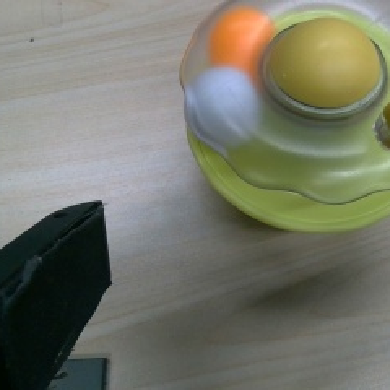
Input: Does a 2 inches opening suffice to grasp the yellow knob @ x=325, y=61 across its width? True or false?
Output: True
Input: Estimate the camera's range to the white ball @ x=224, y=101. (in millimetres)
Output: 100 millimetres
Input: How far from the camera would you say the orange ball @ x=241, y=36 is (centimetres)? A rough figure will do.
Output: 11 centimetres
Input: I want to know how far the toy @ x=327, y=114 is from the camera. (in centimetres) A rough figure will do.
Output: 9 centimetres
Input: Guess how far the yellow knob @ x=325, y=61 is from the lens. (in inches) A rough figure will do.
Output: 4 inches
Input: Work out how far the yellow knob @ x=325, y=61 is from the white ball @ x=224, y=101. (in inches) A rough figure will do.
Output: 1 inch
